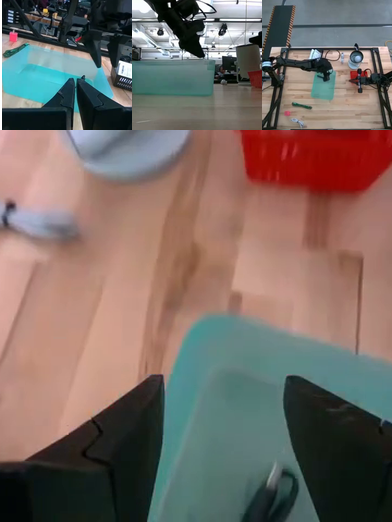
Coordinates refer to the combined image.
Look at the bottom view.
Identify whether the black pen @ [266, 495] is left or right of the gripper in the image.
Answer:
Right
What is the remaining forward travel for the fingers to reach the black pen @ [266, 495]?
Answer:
57 millimetres
